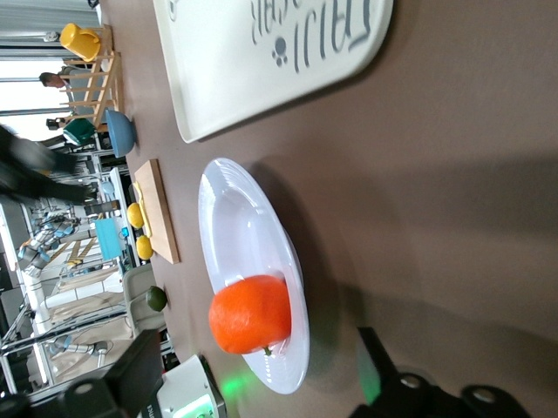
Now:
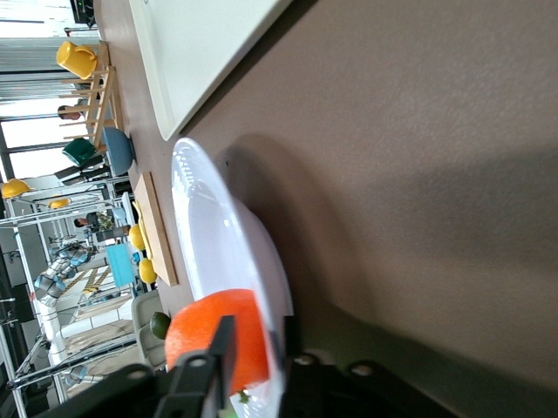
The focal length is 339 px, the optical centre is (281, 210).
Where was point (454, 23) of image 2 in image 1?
[413, 140]
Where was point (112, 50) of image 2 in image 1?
[117, 36]
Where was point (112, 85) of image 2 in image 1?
[115, 70]
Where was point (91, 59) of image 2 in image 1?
[95, 42]
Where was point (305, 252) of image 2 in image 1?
[312, 250]
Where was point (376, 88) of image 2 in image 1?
[368, 159]
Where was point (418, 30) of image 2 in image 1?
[394, 136]
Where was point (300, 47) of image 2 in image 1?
[319, 115]
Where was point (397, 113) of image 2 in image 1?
[380, 177]
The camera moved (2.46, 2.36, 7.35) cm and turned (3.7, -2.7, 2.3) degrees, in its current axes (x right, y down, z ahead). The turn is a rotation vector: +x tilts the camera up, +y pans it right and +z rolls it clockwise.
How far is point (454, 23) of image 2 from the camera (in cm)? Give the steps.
In image 1: (413, 140)
Lens distortion: small
With the camera's turn undone = (413, 140) rotated by (-3.7, 2.7, -2.3) degrees = (428, 156)
Disparity in y = 156 - 23 = 133 px
Pixels from centre = 156 - 210 = -54 px
Depth = (focal length * move down - pixels from centre * move ahead) / disparity = (339 * 2.36 - (-54) * 7.35) / 133 = (800.04 - (-396.9)) / 133 = 1196.94 / 133 = 9.0 cm
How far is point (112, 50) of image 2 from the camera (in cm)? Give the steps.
In image 1: (117, 36)
Lens distortion: small
With the camera's turn undone = (117, 36) rotated by (-3.7, 2.7, -2.3) degrees = (135, 72)
Disparity in x = 135 - 112 = 23 px
Pixels from centre = 135 - 281 = -146 px
Depth = (focal length * move right - pixels from centre * move ahead) / disparity = (339 * 2.46 - (-146) * 7.35) / 23 = (833.94 - (-1073.1)) / 23 = 1907.04 / 23 = 82.9 cm
